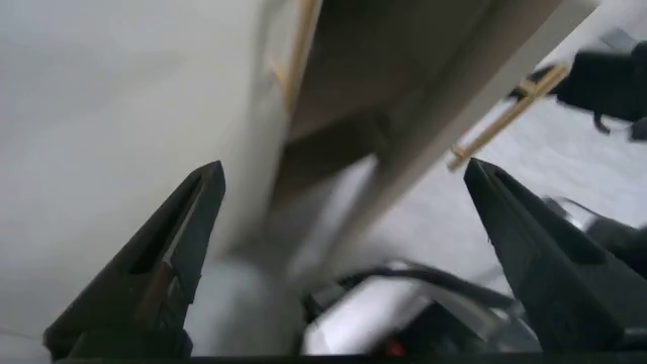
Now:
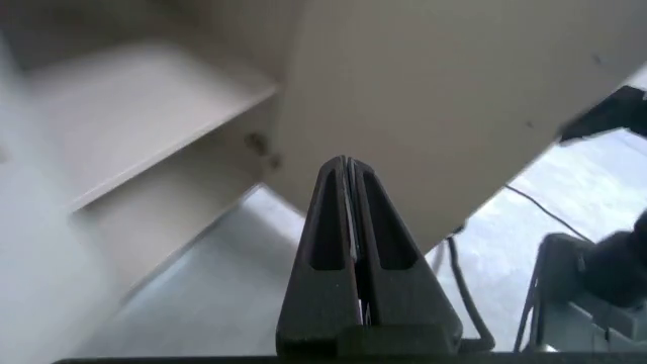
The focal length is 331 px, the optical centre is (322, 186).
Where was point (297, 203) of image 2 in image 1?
[401, 179]
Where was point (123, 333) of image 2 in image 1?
[246, 244]
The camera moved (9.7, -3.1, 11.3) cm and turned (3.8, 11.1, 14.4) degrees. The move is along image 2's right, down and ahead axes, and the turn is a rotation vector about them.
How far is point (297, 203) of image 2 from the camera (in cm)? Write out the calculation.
Match in image 1: (401, 179)
Lens distortion: small
Corrected for the turn = (401, 179) rotated by (-3.8, -11.1, -14.4) degrees = (335, 190)
Shift in x = 335 − 297 = 38 px
Pixels from centre = 335 − 322 = 13 px
Depth = (focal length × move right − pixels from centre × move ahead) ÷ shift = (331 × 9.7 − 13 × 11.3) ÷ 38 = (3210.7 − 146.9) ÷ 38 = 3063.8 ÷ 38 = 80.6 cm
